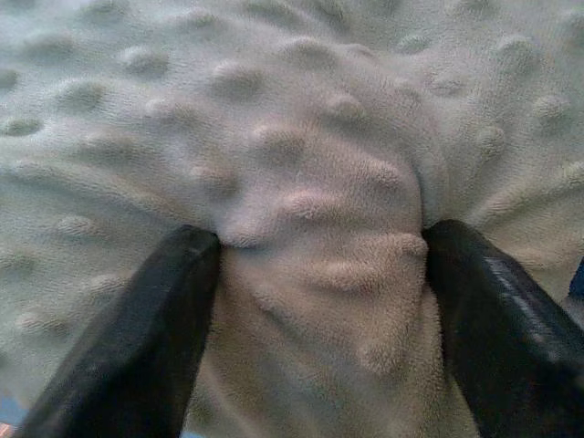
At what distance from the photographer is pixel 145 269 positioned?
3.01 inches

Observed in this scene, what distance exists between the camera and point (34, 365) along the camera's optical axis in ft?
0.29

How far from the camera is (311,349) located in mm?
86

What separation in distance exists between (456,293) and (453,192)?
0.03 metres

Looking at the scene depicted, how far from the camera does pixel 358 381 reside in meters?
0.08

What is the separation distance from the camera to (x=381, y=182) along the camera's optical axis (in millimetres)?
90

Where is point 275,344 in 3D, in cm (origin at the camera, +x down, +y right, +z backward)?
(3.1, -0.4, -8.9)

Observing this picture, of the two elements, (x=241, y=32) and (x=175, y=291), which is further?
(x=241, y=32)

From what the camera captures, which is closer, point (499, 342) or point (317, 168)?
point (499, 342)

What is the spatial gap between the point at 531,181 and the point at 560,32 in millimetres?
44

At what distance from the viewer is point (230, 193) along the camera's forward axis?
0.301ft

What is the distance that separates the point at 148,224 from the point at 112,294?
0.062 ft

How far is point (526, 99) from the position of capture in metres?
0.10

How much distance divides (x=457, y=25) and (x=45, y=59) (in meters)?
0.12

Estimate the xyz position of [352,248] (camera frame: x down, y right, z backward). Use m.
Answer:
(0.008, 0.014, -0.087)

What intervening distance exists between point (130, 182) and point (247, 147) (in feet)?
0.10

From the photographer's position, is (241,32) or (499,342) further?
(241,32)

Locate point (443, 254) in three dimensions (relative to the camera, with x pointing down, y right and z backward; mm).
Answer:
(9, 36, -88)

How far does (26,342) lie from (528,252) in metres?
0.13

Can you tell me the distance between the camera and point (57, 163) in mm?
91

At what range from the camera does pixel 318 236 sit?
0.287ft
